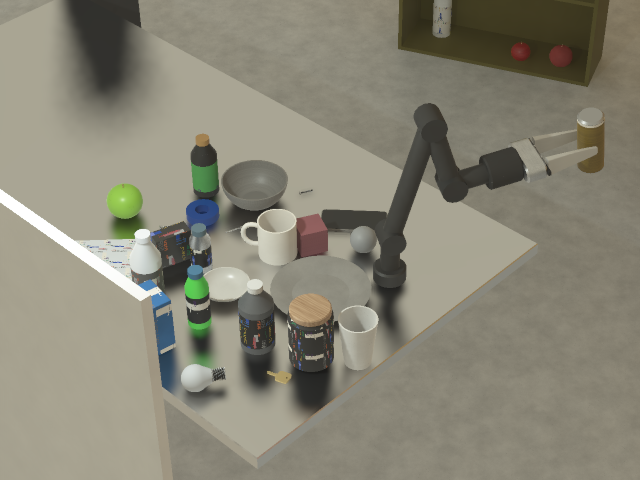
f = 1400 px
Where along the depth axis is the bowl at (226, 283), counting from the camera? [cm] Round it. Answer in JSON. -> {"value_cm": 287}
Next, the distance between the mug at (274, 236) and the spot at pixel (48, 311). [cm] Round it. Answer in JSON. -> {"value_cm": 68}
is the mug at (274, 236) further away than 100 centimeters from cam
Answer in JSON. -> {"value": true}
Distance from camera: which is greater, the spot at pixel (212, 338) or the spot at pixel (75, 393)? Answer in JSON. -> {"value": "spot at pixel (212, 338)"}
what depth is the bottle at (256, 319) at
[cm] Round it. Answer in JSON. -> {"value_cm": 266}
